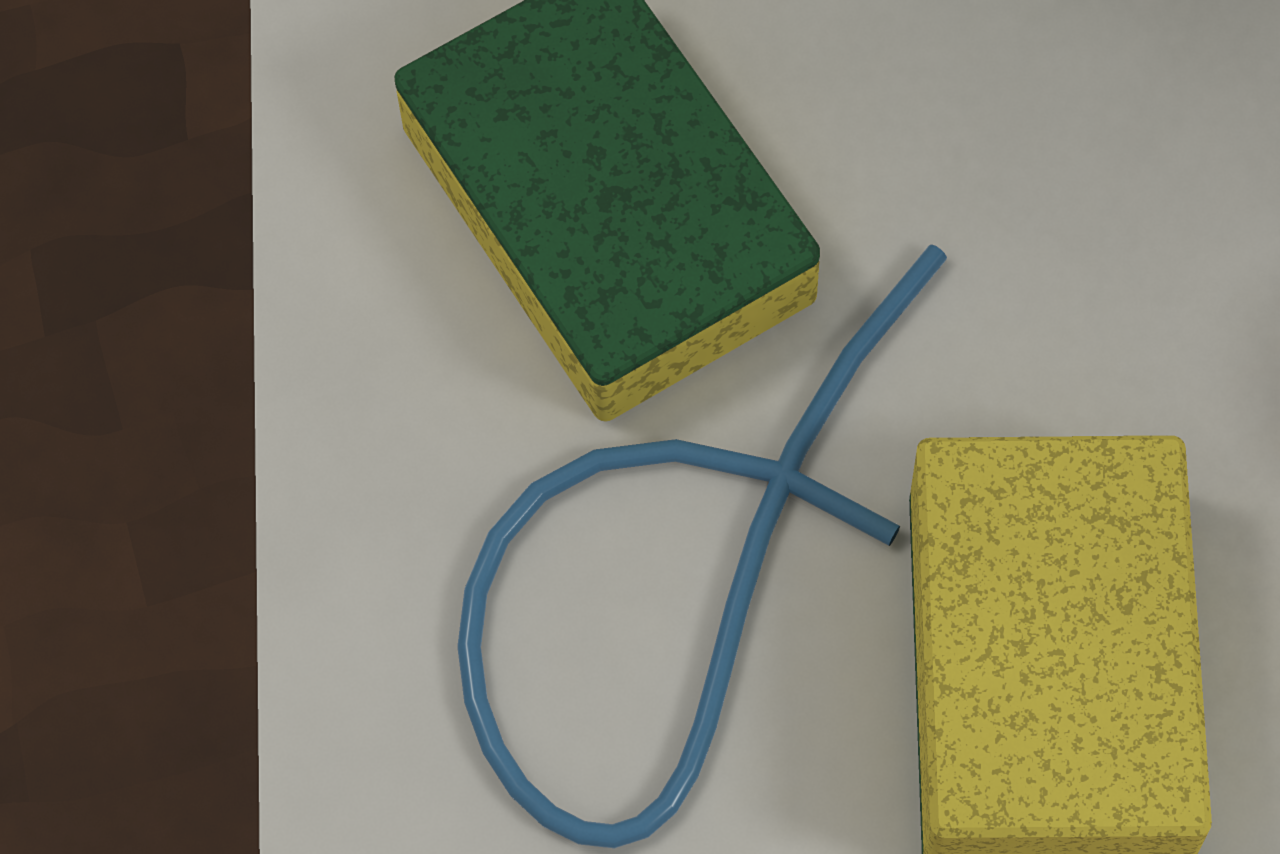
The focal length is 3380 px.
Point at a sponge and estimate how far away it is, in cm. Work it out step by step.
Position in the image: (608, 193)
Edges: (496, 16), (723, 355)
Apparent size = sqrt((723 - 496)^2 + (355 - 16)^2) = 408 px
Real size: about 11.4 cm
Depth = focal length * real size / apparent size = 3380 * 11.4 / 408 = 94.4 cm
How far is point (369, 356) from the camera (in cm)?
93.2
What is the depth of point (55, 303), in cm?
177.9
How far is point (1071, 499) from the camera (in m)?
0.871
